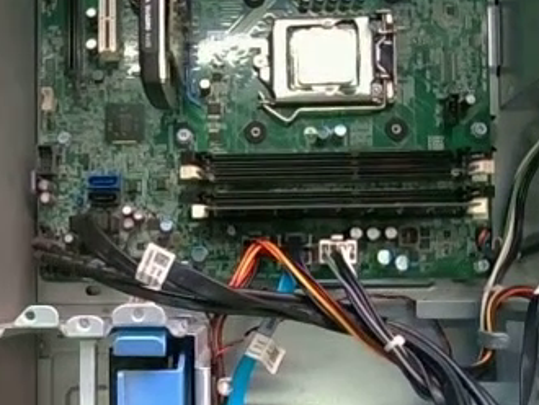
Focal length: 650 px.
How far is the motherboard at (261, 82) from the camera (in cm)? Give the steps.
Real size ≈ 24.2 cm
Edge pixels: (40, 82), (487, 82)
Size in the image = 487 − 40 = 447 px
Distance from the camera = focal length × real size / size in the image = 650 × 24.2 / 447 = 35.2 cm
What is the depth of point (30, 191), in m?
0.349
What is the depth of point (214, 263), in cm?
34.9
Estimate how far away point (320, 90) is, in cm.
34.4
